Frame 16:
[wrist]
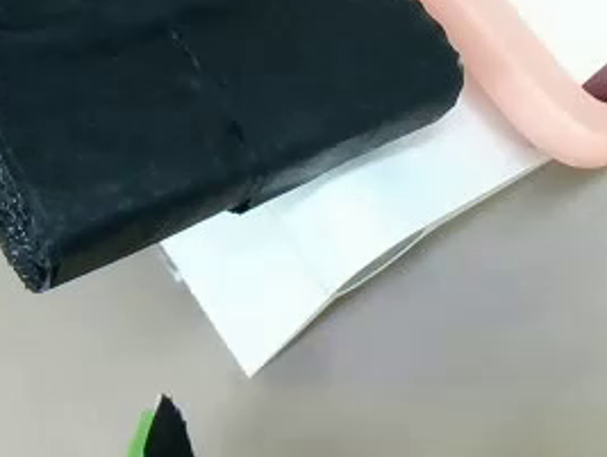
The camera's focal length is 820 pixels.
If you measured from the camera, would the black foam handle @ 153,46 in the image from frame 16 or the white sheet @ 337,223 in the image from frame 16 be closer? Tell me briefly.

The black foam handle is in front.

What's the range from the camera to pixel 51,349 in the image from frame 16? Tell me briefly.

26.8cm.

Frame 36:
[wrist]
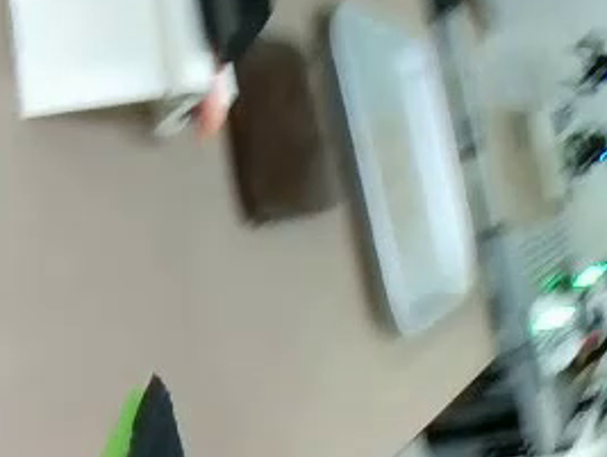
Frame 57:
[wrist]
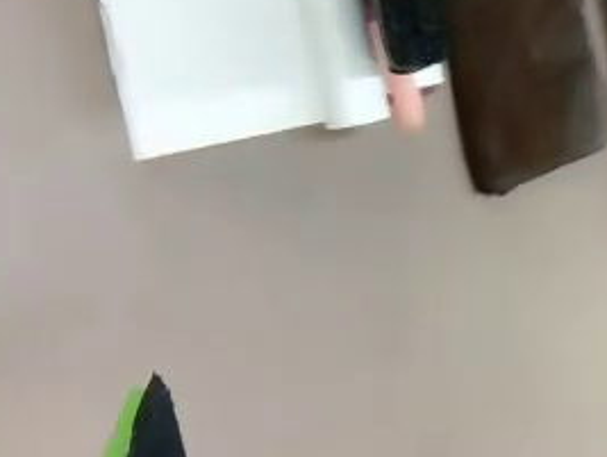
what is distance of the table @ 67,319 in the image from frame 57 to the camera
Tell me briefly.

That's 33.3cm.

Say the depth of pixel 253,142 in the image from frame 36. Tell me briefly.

Somewhere near 65.8cm.

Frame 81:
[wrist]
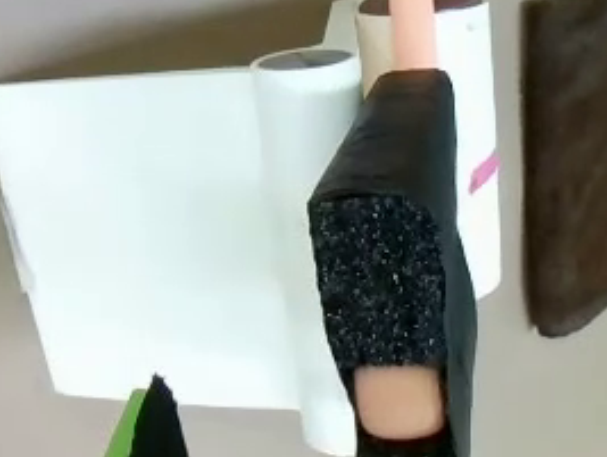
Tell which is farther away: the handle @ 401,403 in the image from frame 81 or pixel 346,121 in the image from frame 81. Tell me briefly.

Probably pixel 346,121 in the image from frame 81.

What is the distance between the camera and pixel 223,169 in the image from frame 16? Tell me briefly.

About 12.5cm.

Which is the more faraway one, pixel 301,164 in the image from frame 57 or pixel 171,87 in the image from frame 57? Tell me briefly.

I think pixel 301,164 in the image from frame 57.

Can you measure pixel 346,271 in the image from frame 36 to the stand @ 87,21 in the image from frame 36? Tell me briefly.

Estimated: 41.1cm.

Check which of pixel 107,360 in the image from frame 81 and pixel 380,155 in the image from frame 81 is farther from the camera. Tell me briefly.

Pixel 107,360 in the image from frame 81, I'd say.

